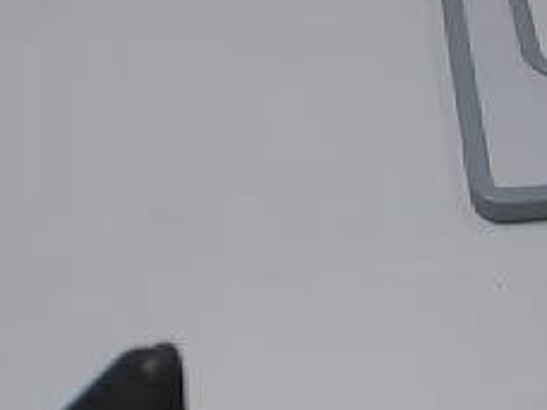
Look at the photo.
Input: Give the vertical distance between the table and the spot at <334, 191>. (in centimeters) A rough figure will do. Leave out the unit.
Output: 0
